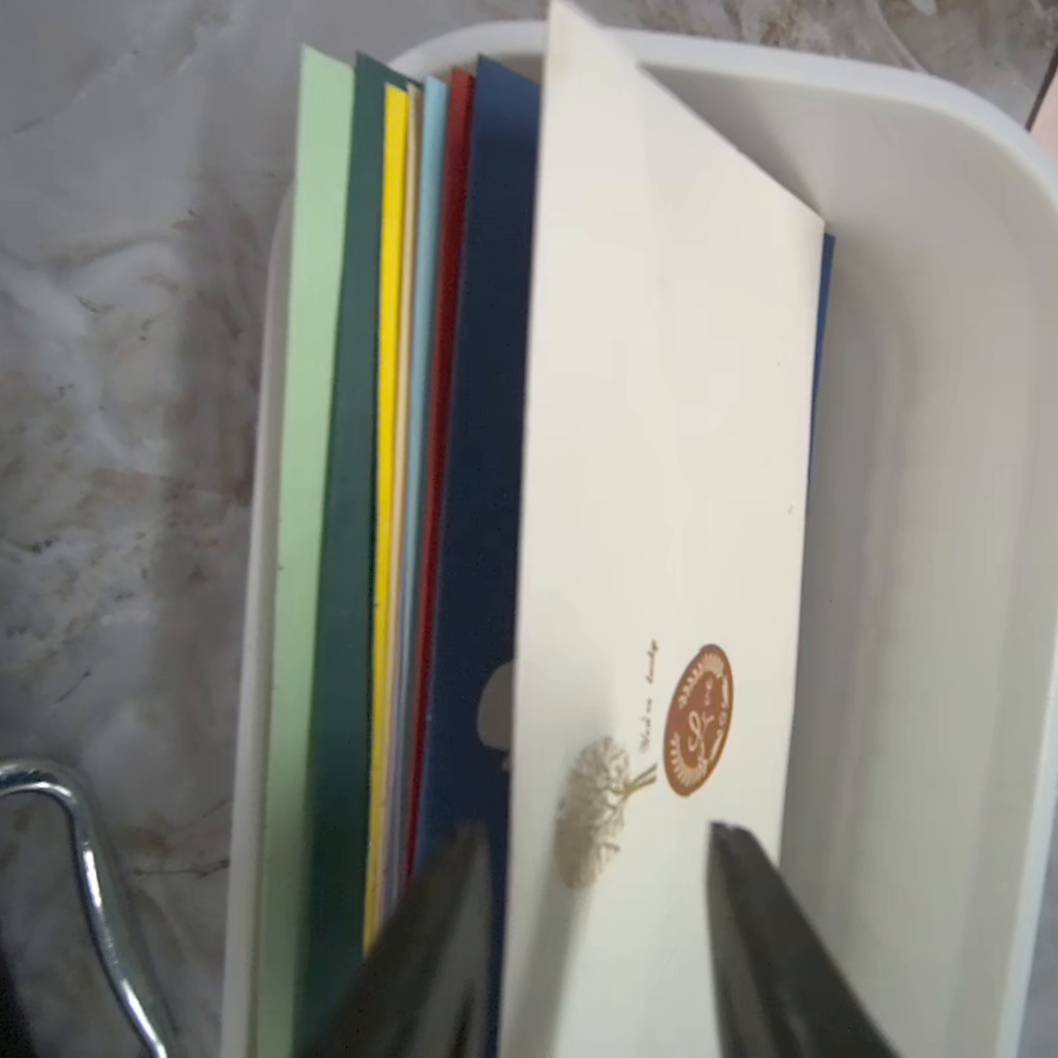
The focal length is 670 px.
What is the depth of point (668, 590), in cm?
11.7
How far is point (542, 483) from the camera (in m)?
0.091
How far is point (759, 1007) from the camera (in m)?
0.066
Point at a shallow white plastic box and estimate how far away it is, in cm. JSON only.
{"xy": [967, 332], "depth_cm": 15.3}
